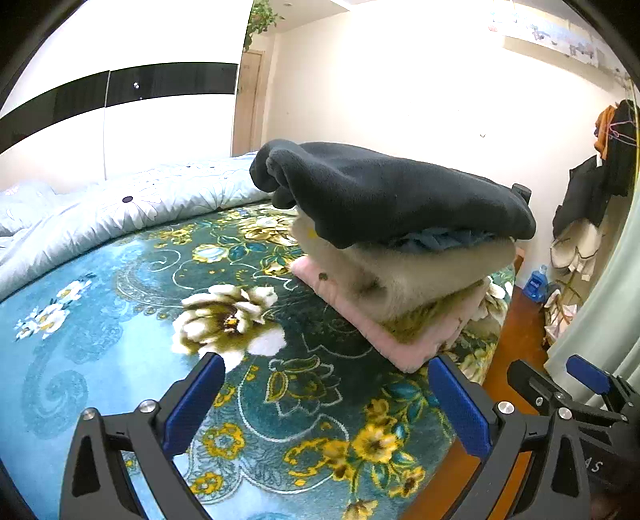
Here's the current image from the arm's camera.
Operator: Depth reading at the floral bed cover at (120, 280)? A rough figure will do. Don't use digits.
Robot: Thirty-four centimetres.
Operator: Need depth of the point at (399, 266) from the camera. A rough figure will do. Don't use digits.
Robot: Nineteen centimetres.
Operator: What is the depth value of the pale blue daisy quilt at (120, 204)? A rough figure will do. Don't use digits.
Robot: Forty-five centimetres.
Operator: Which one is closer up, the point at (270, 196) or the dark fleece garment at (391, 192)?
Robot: The dark fleece garment at (391, 192).
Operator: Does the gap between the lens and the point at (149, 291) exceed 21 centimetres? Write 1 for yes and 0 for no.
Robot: 1
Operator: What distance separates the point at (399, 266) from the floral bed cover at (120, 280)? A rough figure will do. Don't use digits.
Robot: Forty-five centimetres.
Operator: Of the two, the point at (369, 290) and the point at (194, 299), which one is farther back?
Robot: The point at (194, 299).
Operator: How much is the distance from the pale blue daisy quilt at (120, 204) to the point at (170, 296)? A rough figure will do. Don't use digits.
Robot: Thirty-nine centimetres.
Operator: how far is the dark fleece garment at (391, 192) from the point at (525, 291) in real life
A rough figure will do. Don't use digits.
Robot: One hundred eighty-five centimetres.
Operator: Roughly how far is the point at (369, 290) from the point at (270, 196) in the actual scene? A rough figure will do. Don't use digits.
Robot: Sixty-one centimetres.
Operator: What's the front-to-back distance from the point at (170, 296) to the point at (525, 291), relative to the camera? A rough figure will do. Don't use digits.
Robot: One hundred three centimetres.
